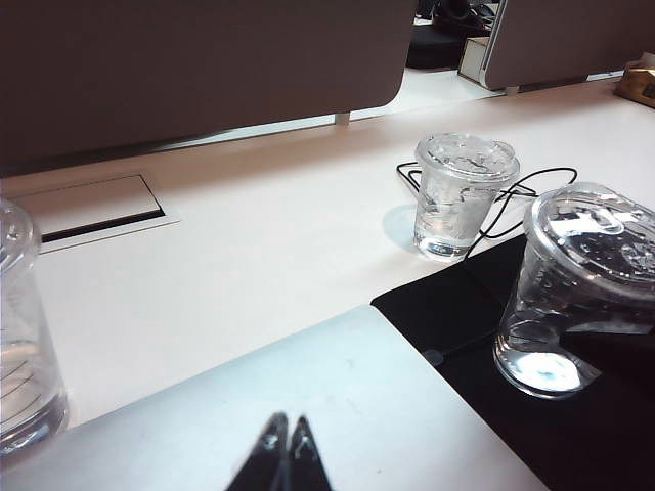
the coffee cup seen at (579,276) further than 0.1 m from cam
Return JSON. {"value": true}
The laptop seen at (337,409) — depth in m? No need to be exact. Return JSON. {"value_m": 0.31}
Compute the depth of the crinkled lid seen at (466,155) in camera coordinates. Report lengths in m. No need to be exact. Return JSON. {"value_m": 0.43}
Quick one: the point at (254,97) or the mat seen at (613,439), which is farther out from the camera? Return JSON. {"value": "point at (254,97)"}
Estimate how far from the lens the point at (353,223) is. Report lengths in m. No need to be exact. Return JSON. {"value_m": 0.51}
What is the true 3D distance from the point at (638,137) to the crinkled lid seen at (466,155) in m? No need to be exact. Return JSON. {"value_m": 0.56}
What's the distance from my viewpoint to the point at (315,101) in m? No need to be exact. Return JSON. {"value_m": 0.66}
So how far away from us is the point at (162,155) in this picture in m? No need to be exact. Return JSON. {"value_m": 0.59}
